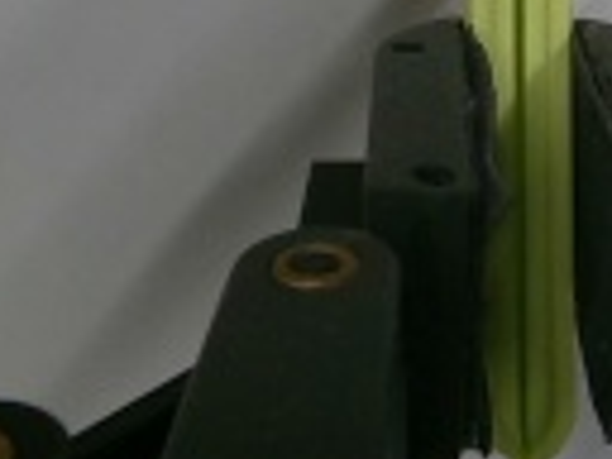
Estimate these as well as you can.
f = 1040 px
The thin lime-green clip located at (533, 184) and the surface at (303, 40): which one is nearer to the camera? the thin lime-green clip located at (533, 184)
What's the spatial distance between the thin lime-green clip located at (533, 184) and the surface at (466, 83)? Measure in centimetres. ~1.2 centimetres
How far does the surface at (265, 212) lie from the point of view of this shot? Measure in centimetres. ~12.9 centimetres
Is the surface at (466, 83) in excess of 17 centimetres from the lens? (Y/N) N
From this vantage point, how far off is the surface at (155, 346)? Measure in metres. ~0.129 metres
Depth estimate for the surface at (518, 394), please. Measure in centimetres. ~10.6 centimetres
